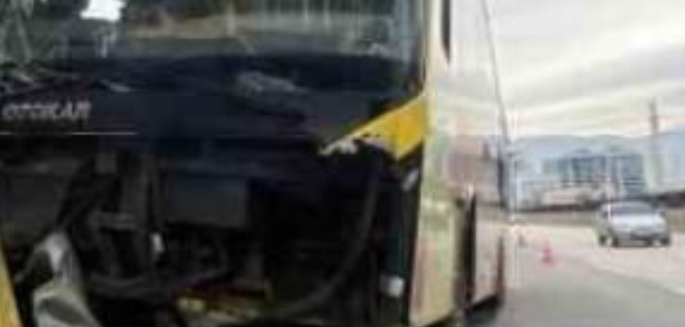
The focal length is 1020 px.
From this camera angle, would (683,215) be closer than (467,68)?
No

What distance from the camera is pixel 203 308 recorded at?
3944 millimetres

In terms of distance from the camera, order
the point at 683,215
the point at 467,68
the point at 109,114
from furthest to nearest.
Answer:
the point at 683,215 → the point at 467,68 → the point at 109,114

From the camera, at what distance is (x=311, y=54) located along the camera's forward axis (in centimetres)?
341

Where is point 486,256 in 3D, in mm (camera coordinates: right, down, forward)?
(1041, 682, 7886)

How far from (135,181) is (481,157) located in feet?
12.5

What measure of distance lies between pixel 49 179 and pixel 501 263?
743cm

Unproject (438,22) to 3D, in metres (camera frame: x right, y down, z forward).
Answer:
(0.37, -0.55, 4.12)

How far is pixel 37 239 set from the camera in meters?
3.56

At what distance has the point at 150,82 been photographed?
336 cm

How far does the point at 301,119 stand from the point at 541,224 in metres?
70.9

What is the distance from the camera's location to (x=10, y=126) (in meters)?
3.32

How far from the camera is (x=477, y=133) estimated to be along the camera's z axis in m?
6.54

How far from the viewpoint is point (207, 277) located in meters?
3.66

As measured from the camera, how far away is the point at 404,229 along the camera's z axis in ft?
11.9

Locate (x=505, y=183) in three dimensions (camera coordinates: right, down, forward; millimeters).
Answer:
(1589, 197, 10607)

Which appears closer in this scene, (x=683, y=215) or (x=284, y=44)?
(x=284, y=44)

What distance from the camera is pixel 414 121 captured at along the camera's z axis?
3.47m

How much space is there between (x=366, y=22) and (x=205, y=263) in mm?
1026

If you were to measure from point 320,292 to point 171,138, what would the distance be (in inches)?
32.3

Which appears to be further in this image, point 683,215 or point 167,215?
point 683,215

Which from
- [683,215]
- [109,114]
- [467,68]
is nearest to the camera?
[109,114]

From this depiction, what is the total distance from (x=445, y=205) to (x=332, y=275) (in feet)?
3.47
